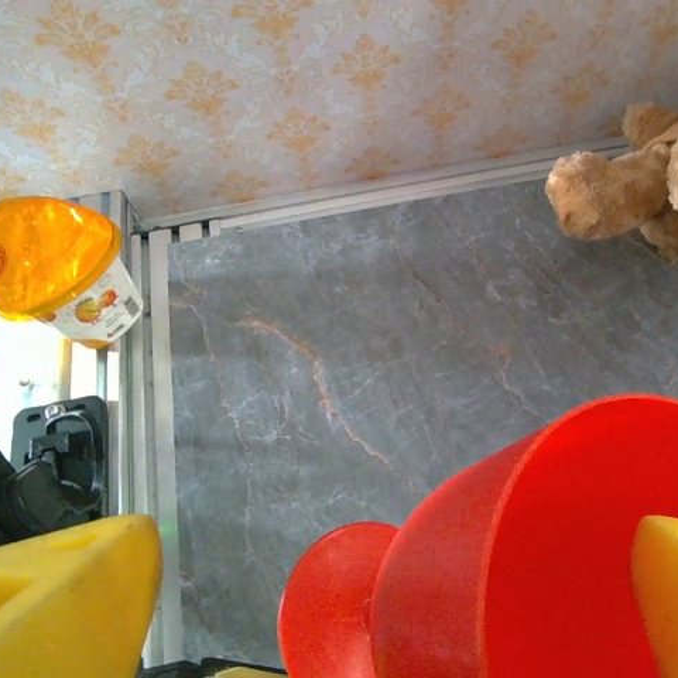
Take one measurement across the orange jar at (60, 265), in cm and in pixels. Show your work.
True size ~ 8.5 cm
Opposite edges: (41, 321), (81, 206)
Size in pixels = sqrt((81 - 41)**2 + (321 - 206)**2) = 122 px
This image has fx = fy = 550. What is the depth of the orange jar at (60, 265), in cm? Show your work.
Distance from the camera = focal length * true size / size in pixels = 550 * 8.5 / 122 = 38.3 cm
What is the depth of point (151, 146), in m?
0.501
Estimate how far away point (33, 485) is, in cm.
30.4
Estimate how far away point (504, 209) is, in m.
0.523
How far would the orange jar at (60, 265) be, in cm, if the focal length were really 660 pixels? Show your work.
Distance from the camera = focal length * true size / size in pixels = 660 * 8.5 / 122 = 46.0 cm
